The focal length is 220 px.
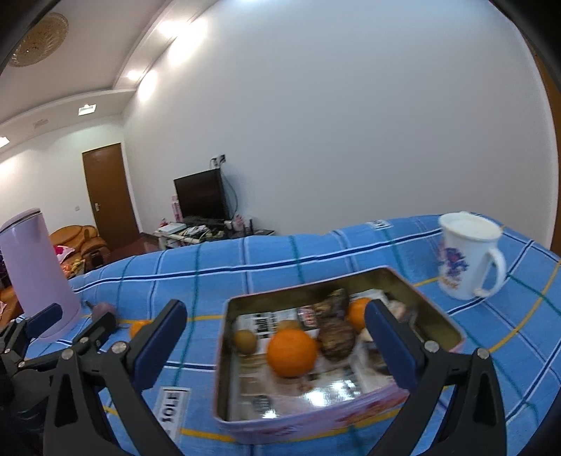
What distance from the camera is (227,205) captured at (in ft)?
5.961

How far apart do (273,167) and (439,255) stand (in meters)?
1.336

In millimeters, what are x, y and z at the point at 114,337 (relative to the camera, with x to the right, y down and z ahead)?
(-235, 144, 227)

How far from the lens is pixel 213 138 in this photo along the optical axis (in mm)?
1719

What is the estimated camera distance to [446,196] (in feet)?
2.745

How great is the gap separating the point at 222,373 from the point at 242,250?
0.678 feet

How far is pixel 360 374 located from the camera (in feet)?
0.507

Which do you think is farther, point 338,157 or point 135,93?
point 135,93

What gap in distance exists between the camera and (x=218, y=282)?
1.004 feet

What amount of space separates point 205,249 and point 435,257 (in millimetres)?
379

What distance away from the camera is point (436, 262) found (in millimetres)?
271

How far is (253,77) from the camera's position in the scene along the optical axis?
1.258m

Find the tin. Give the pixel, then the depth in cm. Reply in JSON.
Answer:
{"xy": [224, 354], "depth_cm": 16.6}

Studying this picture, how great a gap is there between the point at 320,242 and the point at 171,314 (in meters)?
0.264

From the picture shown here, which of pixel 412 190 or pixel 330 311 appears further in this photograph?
pixel 412 190

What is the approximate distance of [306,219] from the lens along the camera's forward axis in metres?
1.455

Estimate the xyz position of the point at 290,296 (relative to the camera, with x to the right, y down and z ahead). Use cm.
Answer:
(1.9, 6.4, 24.1)

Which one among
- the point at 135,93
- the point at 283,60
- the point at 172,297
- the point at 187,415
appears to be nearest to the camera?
the point at 187,415
